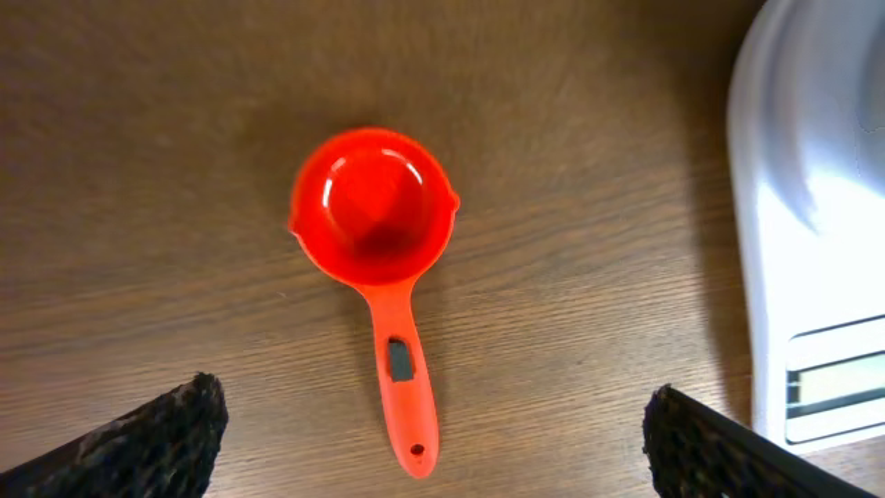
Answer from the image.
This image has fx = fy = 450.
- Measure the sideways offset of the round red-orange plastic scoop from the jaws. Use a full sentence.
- With respect to the gripper tips, the lateral displacement of the round red-orange plastic scoop is 28mm to the left.
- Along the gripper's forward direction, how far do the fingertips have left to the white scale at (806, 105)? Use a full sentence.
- Measured along the approach axis, the fingertips are short of the white scale by 103mm.
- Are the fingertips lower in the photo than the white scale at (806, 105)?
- Yes.
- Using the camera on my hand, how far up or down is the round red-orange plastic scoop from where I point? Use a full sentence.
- In the wrist camera image, the vertical offset of the round red-orange plastic scoop from the gripper's pointing line is 10mm up.
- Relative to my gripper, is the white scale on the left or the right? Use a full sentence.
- Aligning the TCP with the white scale requires a shift to the right.
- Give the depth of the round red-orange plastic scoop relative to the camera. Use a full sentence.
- Looking through the camera, the round red-orange plastic scoop is about 187mm away.
